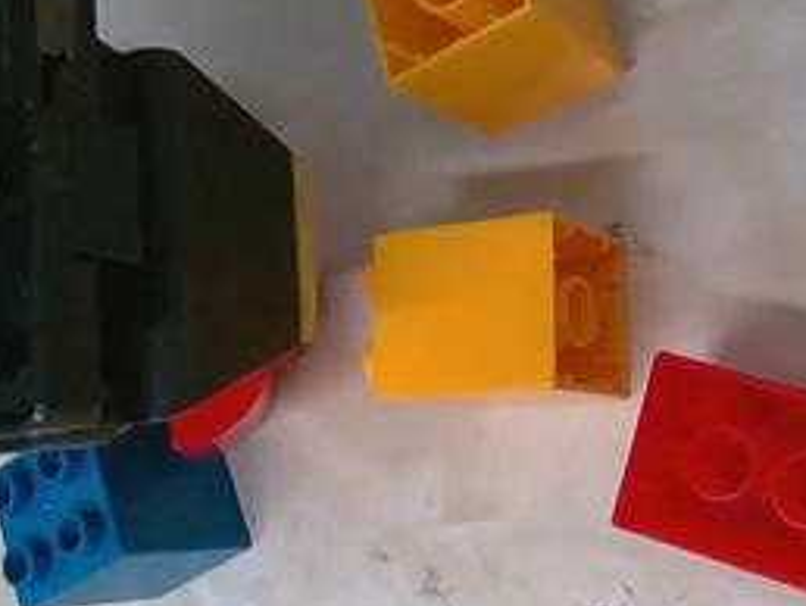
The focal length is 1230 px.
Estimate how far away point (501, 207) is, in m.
0.258
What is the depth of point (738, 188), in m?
0.235
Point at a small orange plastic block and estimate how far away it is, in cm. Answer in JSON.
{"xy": [485, 7], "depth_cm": 22.0}
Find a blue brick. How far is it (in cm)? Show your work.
Location: (110, 523)
Edge pixels: (4, 543), (236, 493)
Apparent size = sqrt((236 - 4)^2 + (543 - 493)^2) = 237 px
Physical size: about 4.8 cm
Distance = focal length * physical size / apparent size = 1230 * 4.8 / 237 = 24.9 cm
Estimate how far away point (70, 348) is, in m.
0.158
